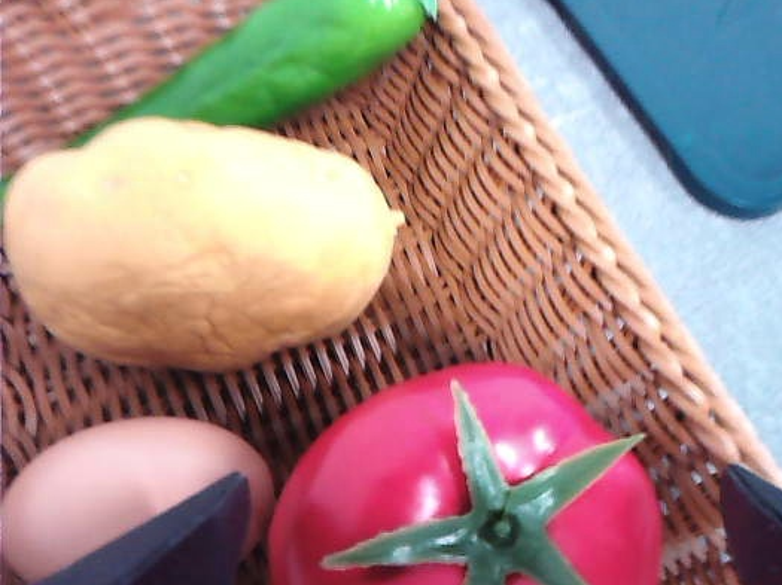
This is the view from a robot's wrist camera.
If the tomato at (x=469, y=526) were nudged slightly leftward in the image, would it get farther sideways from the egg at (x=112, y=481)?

no

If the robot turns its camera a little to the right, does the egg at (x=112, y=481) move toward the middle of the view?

no

